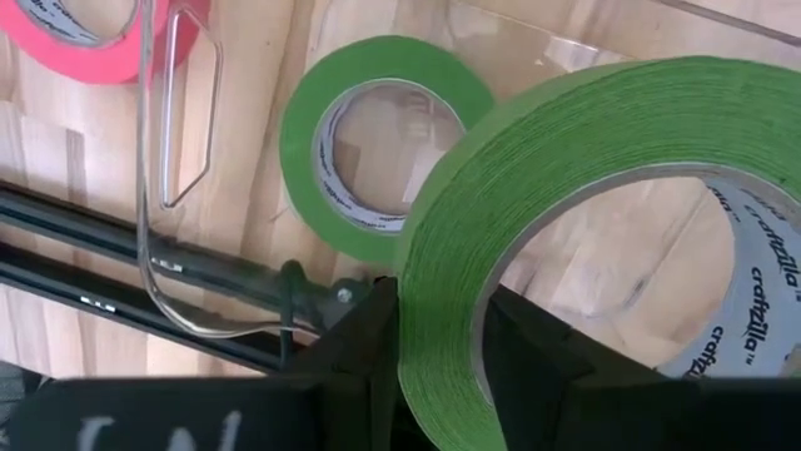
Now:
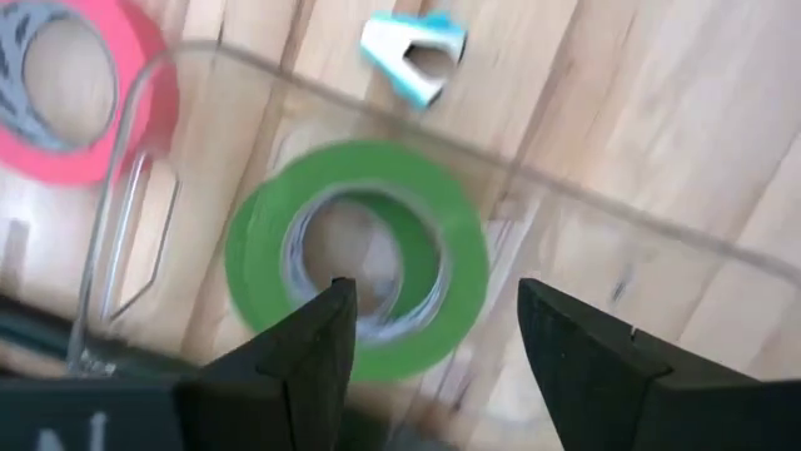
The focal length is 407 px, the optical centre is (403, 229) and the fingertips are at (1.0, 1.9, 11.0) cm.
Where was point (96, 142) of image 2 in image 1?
[126, 31]
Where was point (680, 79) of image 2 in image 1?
out of view
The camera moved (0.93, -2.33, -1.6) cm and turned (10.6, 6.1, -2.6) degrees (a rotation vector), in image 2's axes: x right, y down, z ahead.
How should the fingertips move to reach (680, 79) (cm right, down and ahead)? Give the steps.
In image 1: out of view, so can't triangulate
Depth ~ 22.0 cm
Right of the camera ~ 15.2 cm
Down from the camera ~ -8.2 cm
Offset = (right, down, depth) - fingertips = (15.2, -8.2, 22.0) - (1.0, 1.9, 11.0) = (14.2, -10.1, 11.0) cm
If I closed now, would that point be between the fingertips? no
